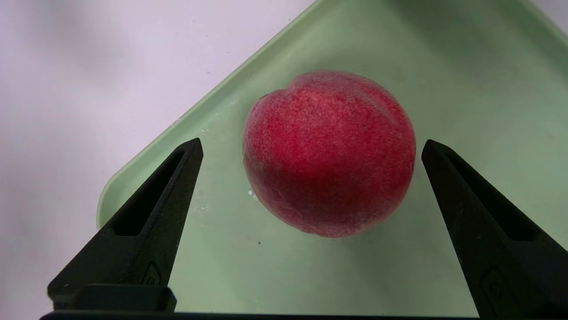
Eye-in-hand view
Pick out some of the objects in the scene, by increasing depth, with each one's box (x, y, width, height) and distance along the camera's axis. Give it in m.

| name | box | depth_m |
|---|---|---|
| red peach | [243, 71, 172, 167] | 0.090 |
| green plastic tray | [97, 0, 471, 316] | 0.145 |

